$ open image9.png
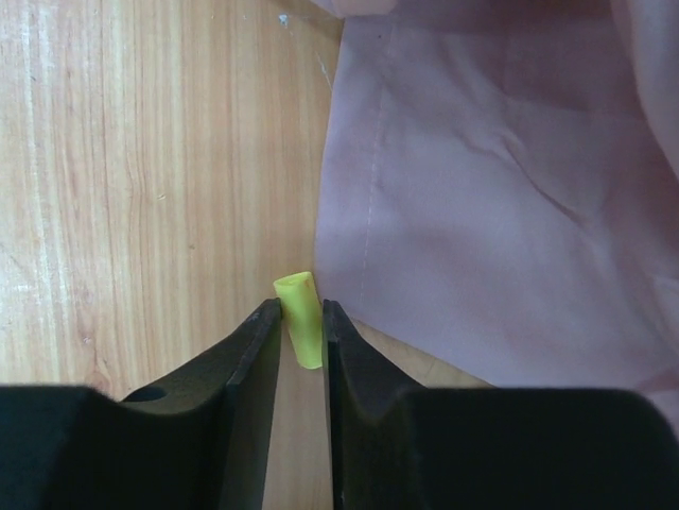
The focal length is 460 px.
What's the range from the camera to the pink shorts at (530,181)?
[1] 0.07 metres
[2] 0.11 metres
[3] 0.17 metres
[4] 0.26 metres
3
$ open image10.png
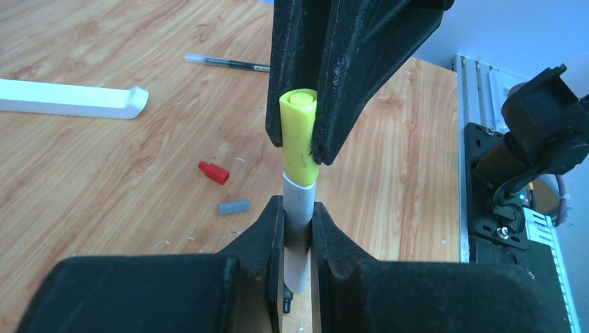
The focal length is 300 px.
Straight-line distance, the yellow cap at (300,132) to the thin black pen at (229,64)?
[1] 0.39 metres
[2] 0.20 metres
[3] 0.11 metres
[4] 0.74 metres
1
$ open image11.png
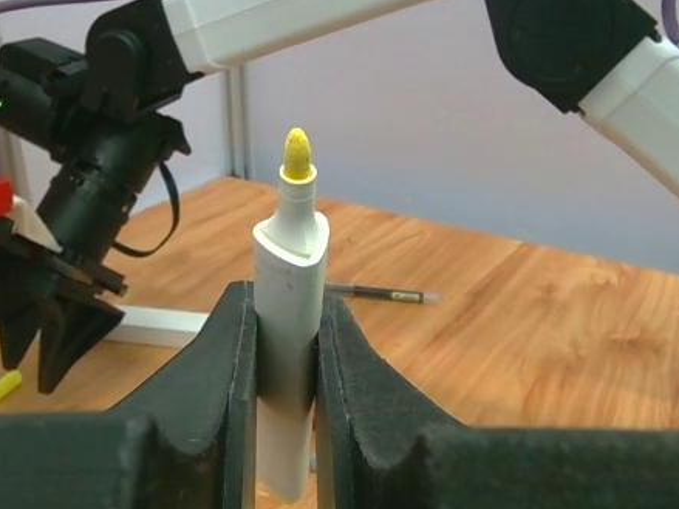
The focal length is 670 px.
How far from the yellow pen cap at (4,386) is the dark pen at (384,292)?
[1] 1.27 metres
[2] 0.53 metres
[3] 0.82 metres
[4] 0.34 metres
4
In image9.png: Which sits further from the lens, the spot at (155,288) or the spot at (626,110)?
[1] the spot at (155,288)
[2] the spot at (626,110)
2
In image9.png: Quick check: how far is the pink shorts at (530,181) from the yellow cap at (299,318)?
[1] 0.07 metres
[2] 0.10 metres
2
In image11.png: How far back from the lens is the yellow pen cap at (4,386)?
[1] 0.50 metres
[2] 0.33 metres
1
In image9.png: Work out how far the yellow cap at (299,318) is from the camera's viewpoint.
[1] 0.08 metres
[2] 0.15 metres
2
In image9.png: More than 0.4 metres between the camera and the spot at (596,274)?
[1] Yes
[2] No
2
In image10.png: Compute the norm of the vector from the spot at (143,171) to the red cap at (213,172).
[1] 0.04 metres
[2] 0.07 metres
2
